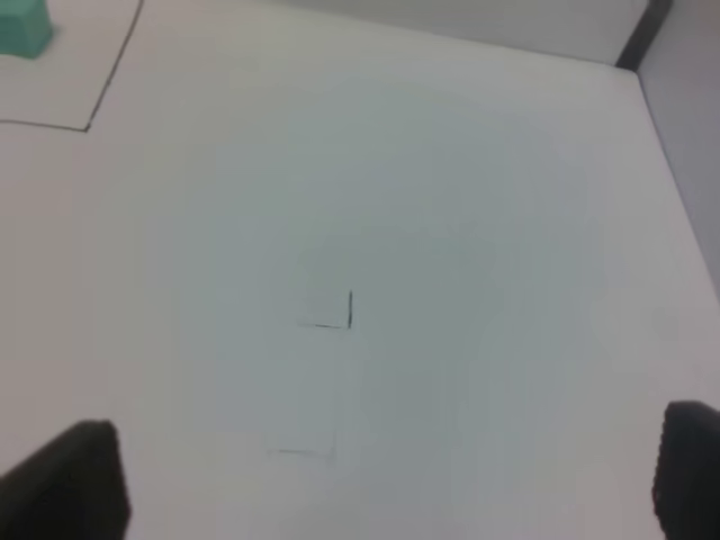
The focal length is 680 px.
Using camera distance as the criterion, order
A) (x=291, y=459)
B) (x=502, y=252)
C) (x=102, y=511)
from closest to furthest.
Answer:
(x=102, y=511)
(x=291, y=459)
(x=502, y=252)

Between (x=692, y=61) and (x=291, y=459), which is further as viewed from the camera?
(x=692, y=61)

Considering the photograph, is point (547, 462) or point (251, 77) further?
point (251, 77)

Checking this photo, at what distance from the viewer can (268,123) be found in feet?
1.859

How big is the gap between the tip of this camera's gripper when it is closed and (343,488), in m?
0.268

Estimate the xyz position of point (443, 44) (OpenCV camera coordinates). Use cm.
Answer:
(8.3, -23.1, 70.2)

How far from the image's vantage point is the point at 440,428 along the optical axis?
409 mm

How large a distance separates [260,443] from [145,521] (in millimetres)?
69

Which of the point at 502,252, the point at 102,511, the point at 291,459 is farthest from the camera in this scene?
the point at 502,252

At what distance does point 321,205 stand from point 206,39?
0.729 feet

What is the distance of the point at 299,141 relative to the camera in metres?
0.560

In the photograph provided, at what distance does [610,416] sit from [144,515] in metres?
0.286

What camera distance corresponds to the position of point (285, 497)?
36.3 centimetres

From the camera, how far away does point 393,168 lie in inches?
22.06

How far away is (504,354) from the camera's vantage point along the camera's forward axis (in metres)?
0.456

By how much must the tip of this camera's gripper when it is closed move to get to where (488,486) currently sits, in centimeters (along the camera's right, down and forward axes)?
(6.9, 9.3, 27.2)

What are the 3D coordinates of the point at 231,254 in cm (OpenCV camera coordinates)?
(-8.9, -1.1, 46.7)

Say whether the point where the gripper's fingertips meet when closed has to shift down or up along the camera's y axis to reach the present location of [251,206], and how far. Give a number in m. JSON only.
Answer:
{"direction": "up", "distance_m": 0.077}

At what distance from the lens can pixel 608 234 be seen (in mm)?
561

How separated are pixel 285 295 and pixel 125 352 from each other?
10.5 cm

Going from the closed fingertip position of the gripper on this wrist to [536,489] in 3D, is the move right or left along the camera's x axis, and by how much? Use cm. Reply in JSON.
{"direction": "right", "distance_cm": 9.7}

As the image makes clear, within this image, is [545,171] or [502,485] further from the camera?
[545,171]

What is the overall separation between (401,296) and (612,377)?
15.2 centimetres

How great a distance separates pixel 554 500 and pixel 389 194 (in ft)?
0.836

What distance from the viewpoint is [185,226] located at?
0.475 meters

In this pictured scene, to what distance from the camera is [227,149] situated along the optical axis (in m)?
0.537

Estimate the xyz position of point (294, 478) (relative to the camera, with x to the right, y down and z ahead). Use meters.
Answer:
(-0.037, 0.112, 0.371)
